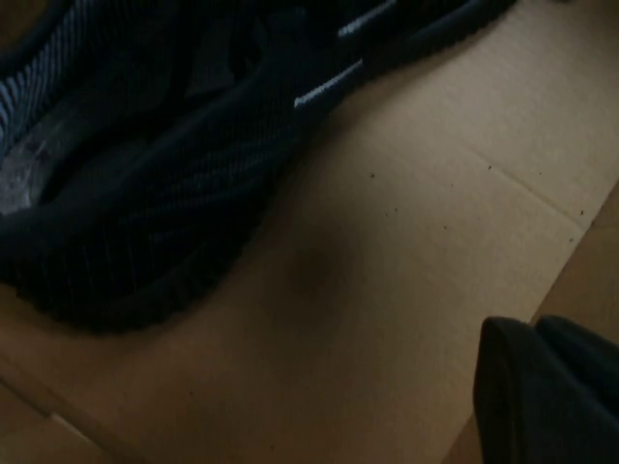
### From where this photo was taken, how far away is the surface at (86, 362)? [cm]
20.0 centimetres.

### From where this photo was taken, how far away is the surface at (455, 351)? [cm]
20.7 centimetres.

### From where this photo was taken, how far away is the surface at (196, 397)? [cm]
20.1 centimetres.

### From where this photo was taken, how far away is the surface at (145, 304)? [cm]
20.3 centimetres.

